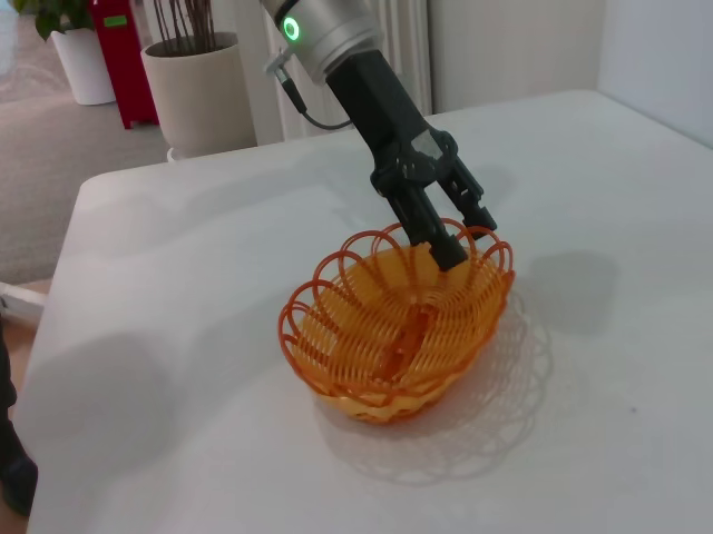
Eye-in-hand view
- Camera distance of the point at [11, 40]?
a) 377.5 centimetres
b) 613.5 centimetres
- a
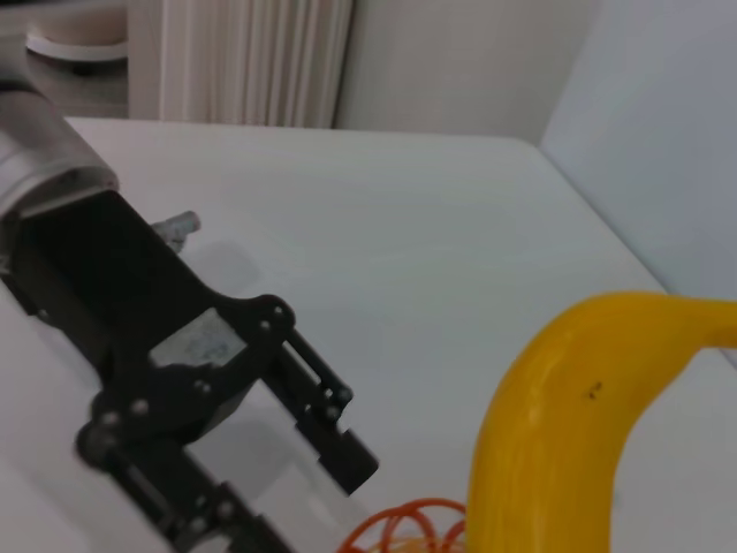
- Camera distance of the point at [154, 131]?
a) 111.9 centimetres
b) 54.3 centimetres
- b
